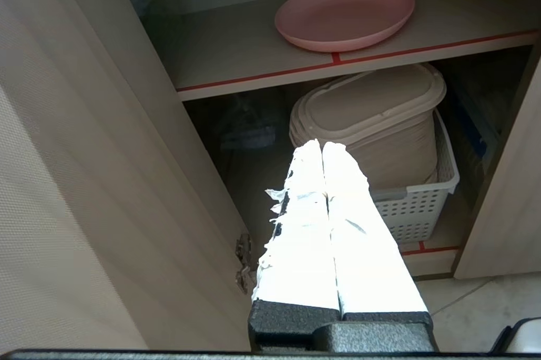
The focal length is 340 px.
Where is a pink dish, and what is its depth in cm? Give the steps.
Pixel: (342, 15)
Edges: (275, 17), (408, 17)
Size in the image = 408 - 275 = 133 px
Real size: about 19.6 cm
Depth = focal length * real size / size in the image = 340 * 19.6 / 133 = 50.1 cm
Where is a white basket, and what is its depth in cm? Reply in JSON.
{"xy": [410, 207], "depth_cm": 61.4}
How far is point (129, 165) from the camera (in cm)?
33.9
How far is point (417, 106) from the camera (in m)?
0.51
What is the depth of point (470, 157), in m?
0.65
